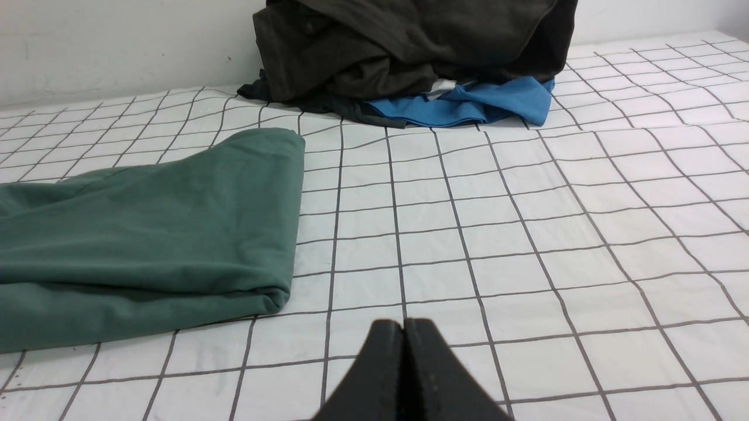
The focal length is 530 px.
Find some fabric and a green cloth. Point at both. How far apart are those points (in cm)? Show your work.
Fabric: at (482, 103), depth ≈ 55.4 cm
Green cloth: at (147, 249), depth ≈ 37.9 cm
Offset in the image plane ≈ 30.6 cm
Depth offset = 55.4 - 37.9 = 17.5 cm
Straight-line distance = sqrt(offset in the image plane^2 + depth offset^2) = sqrt(30.6^2 + 17.5^2) = 35.3 cm
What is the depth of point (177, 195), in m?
0.44
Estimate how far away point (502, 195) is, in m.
0.44
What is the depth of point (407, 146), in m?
0.53
